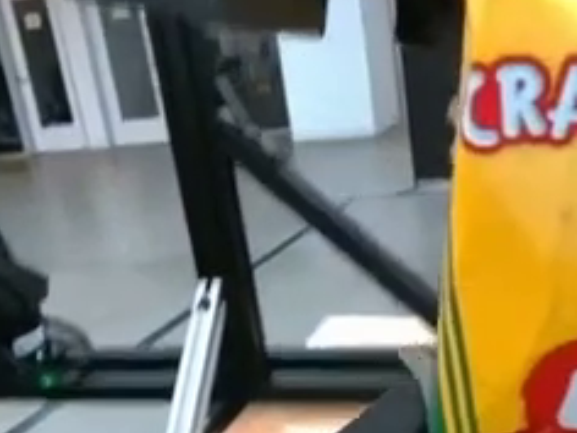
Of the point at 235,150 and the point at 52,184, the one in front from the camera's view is the point at 235,150.
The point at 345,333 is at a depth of 76 centimetres.
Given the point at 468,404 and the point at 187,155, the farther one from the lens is the point at 187,155.
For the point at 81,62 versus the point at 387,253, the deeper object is the point at 81,62.
